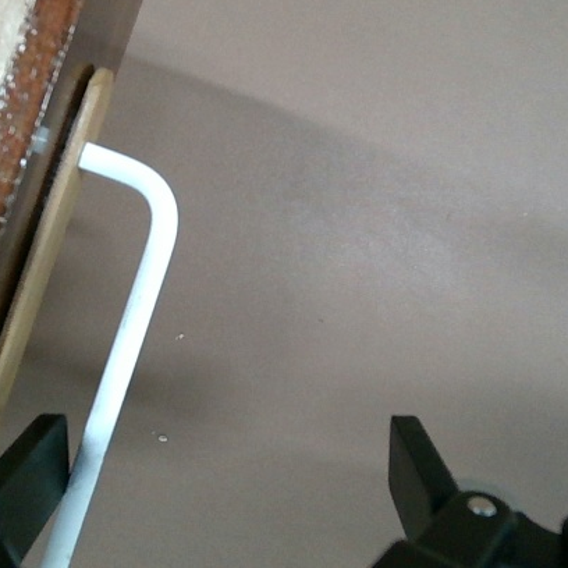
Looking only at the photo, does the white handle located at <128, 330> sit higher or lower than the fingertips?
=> Higher
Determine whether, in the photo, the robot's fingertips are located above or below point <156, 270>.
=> Below
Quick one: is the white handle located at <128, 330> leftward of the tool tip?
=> Yes
